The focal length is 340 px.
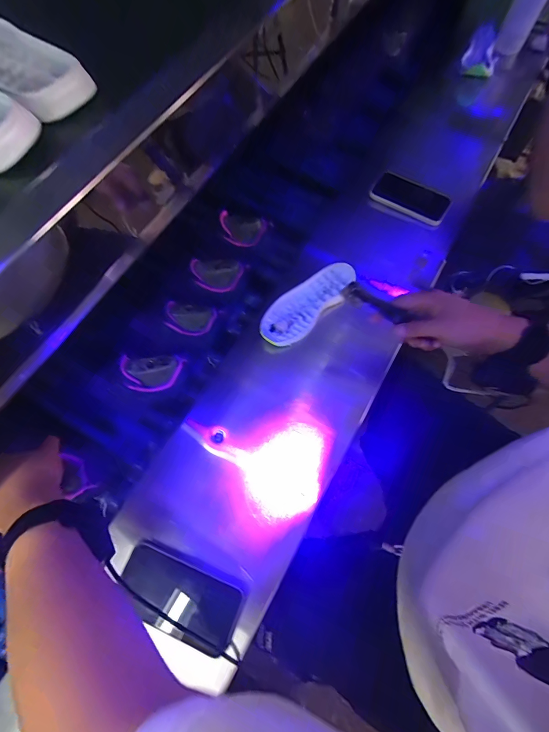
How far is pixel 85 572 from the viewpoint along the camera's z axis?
297 mm

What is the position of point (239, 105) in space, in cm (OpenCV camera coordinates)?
(-9.2, -67.2, 87.6)

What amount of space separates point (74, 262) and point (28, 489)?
28.24 inches

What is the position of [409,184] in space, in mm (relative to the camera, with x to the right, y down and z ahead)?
(279, -373, 698)

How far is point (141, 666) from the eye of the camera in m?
0.246

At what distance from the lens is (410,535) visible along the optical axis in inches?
17.53

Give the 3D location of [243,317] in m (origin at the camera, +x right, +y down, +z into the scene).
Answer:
(-0.061, -0.094, 0.655)

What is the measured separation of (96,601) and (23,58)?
0.494m

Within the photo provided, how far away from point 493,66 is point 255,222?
2.269ft

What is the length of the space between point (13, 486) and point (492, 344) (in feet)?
1.882

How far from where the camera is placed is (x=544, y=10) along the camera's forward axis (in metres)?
0.764

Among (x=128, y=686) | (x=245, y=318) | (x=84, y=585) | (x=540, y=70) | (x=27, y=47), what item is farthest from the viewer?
(x=540, y=70)

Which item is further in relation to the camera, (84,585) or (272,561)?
(272,561)

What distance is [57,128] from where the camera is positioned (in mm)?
311

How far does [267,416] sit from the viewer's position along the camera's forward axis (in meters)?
1.056

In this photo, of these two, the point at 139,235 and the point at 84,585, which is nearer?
the point at 84,585

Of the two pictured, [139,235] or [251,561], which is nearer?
[251,561]

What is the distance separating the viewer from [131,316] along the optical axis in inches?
25.46

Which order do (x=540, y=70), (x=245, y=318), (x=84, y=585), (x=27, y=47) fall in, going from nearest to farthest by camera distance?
(x=84, y=585)
(x=27, y=47)
(x=245, y=318)
(x=540, y=70)

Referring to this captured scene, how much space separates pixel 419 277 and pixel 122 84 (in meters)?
0.777

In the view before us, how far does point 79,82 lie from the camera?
30.8 centimetres

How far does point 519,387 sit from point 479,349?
7.4 cm

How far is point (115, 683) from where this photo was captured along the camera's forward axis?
22.7 cm
